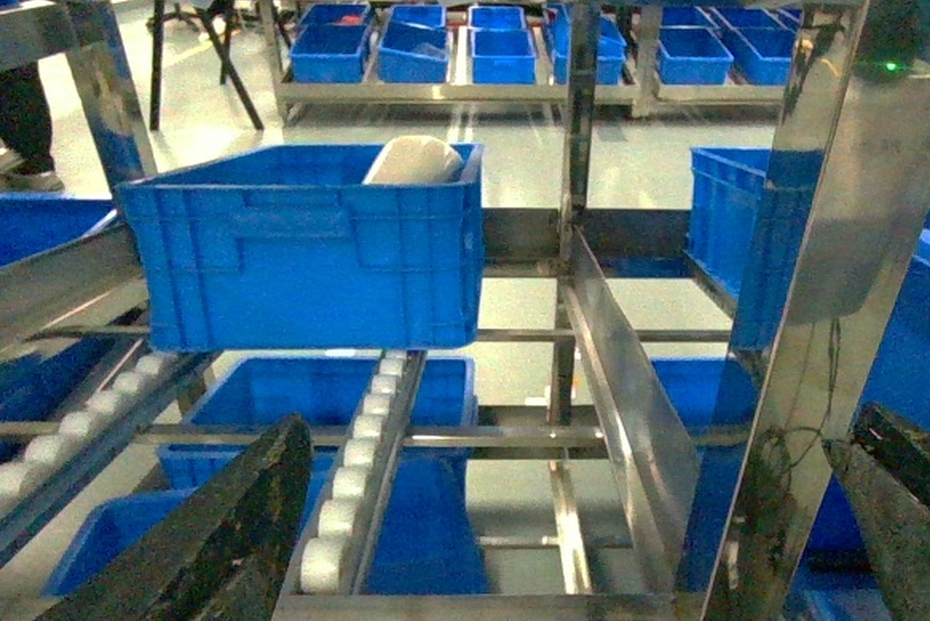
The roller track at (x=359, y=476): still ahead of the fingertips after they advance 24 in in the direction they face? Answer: no
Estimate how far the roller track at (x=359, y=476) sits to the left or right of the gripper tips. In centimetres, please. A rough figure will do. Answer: left: 12 cm
